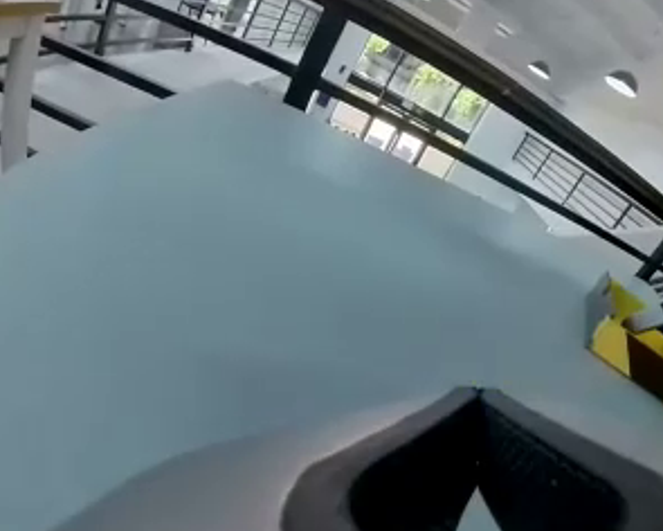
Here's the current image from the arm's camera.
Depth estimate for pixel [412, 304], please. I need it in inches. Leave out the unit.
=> 11.1
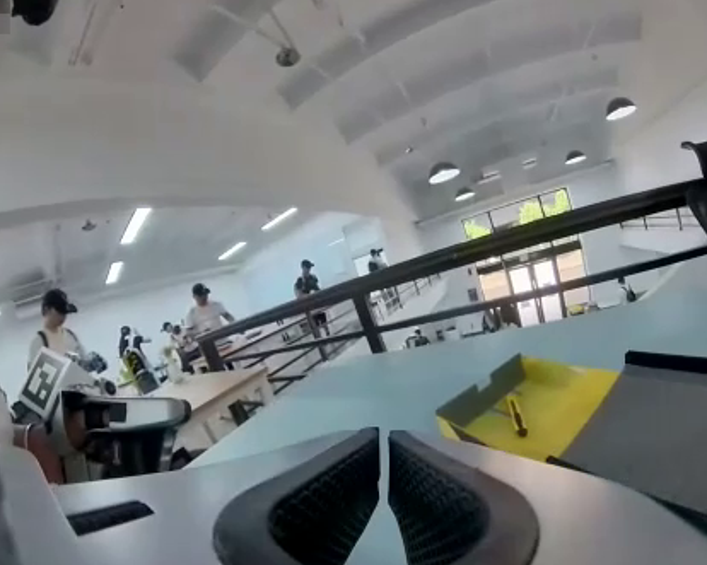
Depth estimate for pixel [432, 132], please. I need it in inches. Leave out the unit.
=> 176.3
